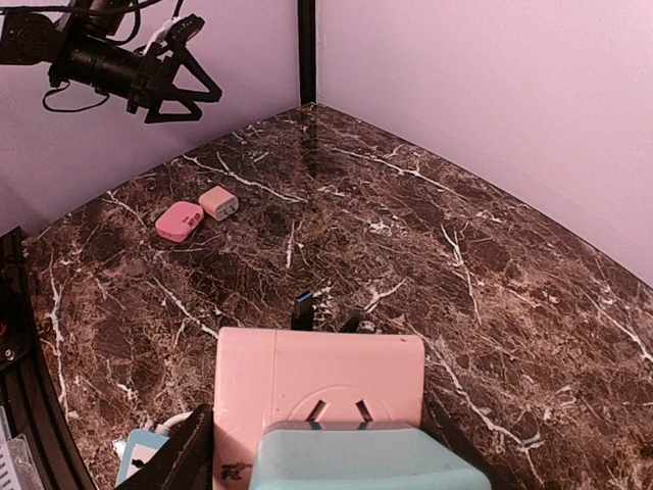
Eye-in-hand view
the spot at pixel (124, 205) camera range ... 52.2 centimeters.
the teal plug @ (367, 459) vs the spot at pixel (445, 63) closest ... The teal plug @ (367, 459).
depth at the spot at pixel (219, 200) ... 48.2 centimeters.
the spot at pixel (575, 57) distance to camera ... 36.4 centimeters.
d_depth(the spot at pixel (543, 178), the pink socket block @ (318, 378)) ... 41.7 centimeters.
distance from the teal plug @ (367, 459) to the pink socket block @ (318, 378) ... 3.0 centimeters.
